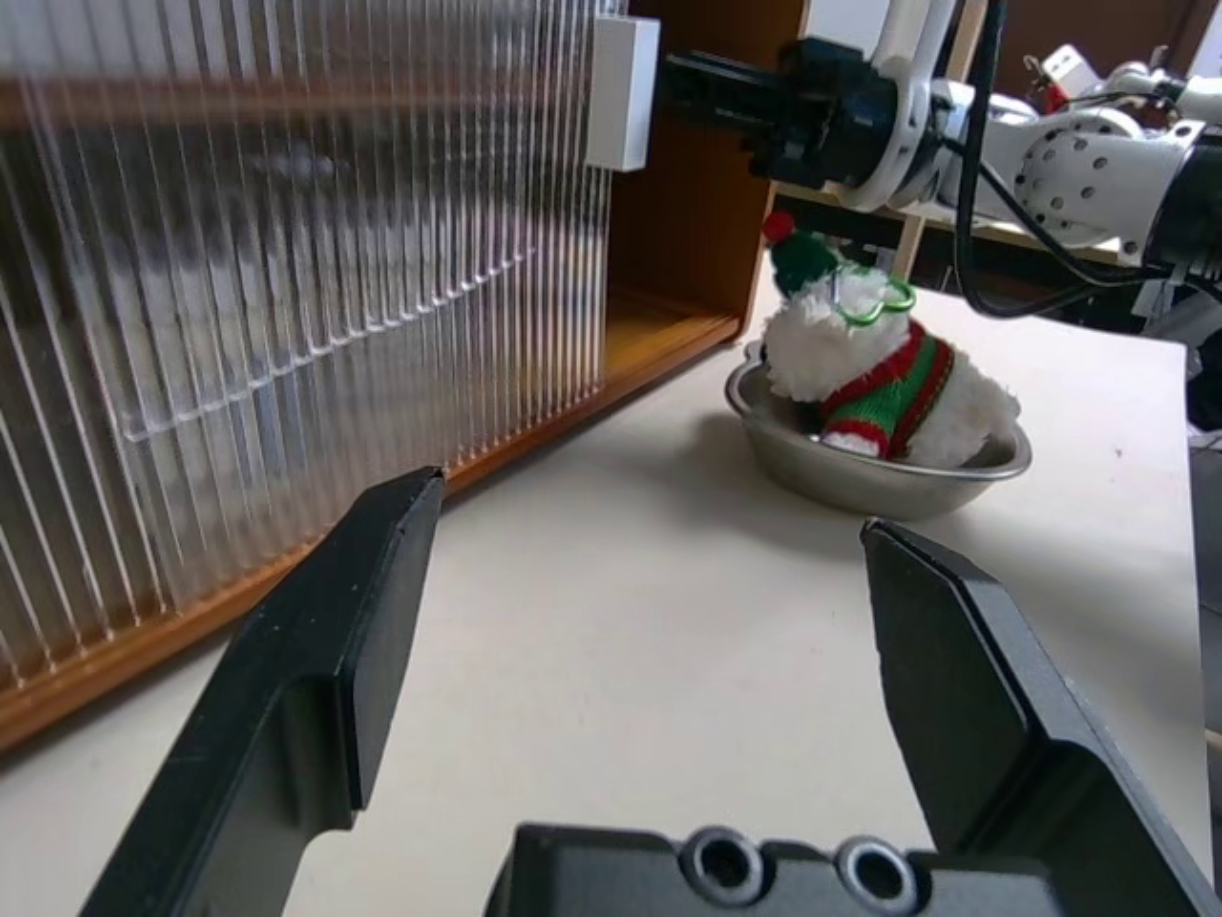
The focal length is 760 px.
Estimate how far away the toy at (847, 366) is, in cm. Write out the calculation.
Actual size: about 6.6 cm
Endpoints: (809, 404), (913, 303)
Size in the image = sqrt((913 - 809)^2 + (404 - 303)^2) = 145 px
Distance = focal length * actual size / size in the image = 760 * 6.6 / 145 = 34.6 cm
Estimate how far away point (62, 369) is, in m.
0.183
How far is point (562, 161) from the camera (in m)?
0.309
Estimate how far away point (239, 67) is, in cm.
19.3
